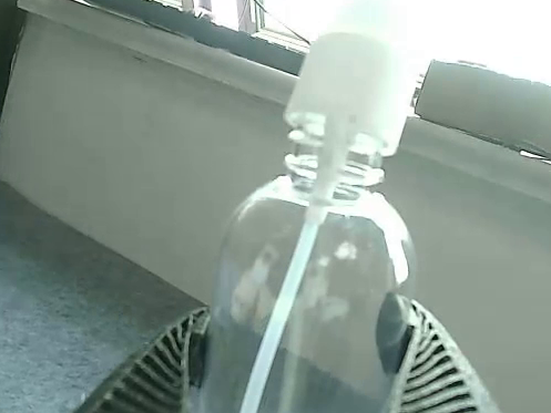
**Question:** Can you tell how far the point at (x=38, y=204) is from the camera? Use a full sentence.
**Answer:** The distance between the lens and the point at (x=38, y=204) is 26.7 inches.

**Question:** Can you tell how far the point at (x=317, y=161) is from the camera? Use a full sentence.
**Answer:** The distance between the lens and the point at (x=317, y=161) is 4.0 inches.

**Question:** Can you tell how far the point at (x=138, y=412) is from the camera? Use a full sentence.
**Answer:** The distance between the lens and the point at (x=138, y=412) is 3.4 inches.

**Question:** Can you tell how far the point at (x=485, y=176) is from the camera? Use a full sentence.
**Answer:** The distance between the lens and the point at (x=485, y=176) is 17.0 inches.

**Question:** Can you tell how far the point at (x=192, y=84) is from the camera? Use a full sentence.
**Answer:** The distance between the lens and the point at (x=192, y=84) is 22.6 inches.

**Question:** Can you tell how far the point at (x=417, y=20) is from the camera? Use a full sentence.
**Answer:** The distance between the lens and the point at (x=417, y=20) is 3.8 inches.

